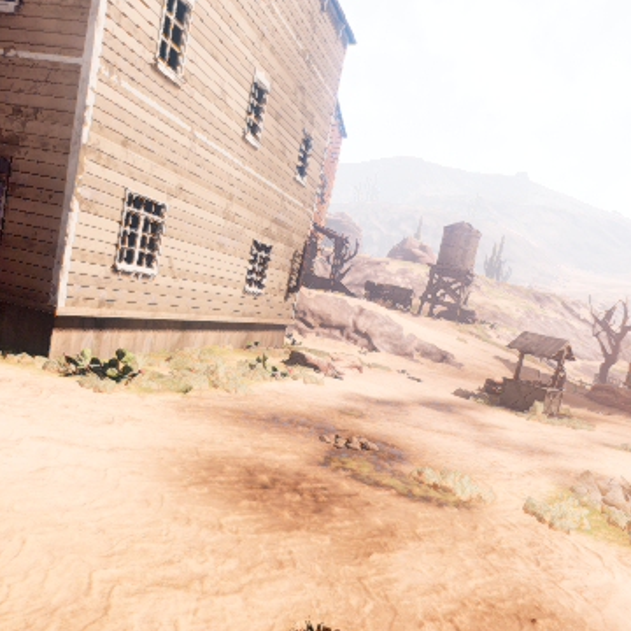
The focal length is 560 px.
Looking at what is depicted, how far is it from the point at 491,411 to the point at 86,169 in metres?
11.5

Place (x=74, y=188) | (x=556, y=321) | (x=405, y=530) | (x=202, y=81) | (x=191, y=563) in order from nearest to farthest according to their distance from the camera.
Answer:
(x=191, y=563) < (x=405, y=530) < (x=74, y=188) < (x=202, y=81) < (x=556, y=321)

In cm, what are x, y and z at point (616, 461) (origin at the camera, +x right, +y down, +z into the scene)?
(611, 300, 1095)

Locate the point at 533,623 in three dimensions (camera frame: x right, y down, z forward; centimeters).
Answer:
(169, 239, 406)

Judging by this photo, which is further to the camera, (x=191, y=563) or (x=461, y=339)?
(x=461, y=339)

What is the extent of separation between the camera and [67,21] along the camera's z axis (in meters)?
9.86

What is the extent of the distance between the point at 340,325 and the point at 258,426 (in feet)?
60.0

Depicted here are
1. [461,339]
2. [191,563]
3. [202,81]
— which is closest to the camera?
[191,563]

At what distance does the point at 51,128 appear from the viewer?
990 centimetres

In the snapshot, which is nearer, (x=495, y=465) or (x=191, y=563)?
(x=191, y=563)

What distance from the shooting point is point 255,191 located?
1628 cm

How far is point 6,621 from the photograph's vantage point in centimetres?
301

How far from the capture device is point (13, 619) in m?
3.04

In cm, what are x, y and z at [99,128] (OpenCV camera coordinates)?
(-368, -311, 1012)

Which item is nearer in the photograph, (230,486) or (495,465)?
(230,486)

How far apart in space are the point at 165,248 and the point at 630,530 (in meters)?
10.2

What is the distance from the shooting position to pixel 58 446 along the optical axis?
5.98m

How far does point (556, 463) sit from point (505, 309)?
43.2 m

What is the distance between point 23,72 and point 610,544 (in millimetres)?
11360

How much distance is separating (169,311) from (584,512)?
9642mm

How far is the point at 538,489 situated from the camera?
309 inches

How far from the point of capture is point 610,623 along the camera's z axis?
14.1 feet

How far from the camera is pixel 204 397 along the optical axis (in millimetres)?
9746
